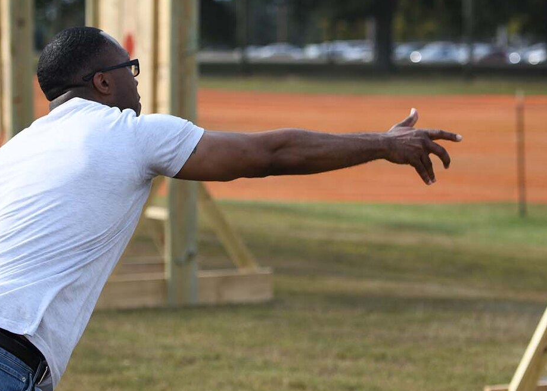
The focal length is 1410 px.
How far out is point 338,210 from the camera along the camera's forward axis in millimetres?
18767

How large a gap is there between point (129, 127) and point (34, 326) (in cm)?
57

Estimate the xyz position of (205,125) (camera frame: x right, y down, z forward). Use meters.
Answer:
(-1.45, -1.49, 30.12)

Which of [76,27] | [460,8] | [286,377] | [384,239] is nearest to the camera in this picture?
[76,27]

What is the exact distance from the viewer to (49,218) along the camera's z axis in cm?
362

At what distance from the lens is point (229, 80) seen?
5070 centimetres

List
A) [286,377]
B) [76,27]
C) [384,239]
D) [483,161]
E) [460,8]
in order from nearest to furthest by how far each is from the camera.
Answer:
[76,27] → [286,377] → [384,239] → [483,161] → [460,8]

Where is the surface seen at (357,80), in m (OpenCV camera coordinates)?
(2.94, -4.00, 49.02)

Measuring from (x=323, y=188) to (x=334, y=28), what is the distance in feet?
126

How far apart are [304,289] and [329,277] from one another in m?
0.72

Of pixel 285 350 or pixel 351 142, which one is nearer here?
pixel 351 142

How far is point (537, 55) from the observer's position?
248ft

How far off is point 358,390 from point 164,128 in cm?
456

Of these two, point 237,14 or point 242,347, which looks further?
point 237,14

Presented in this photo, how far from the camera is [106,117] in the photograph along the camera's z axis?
12.2 ft

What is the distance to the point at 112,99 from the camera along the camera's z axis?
12.9 feet

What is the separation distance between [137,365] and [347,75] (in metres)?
43.4

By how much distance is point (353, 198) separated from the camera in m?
20.1

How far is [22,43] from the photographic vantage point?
39.3 feet

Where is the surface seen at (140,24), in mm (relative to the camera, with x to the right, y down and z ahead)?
(-1047, -1348, 11106)

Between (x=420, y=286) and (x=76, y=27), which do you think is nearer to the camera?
(x=76, y=27)

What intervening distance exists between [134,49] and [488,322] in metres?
3.53

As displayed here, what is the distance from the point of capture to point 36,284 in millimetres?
3593
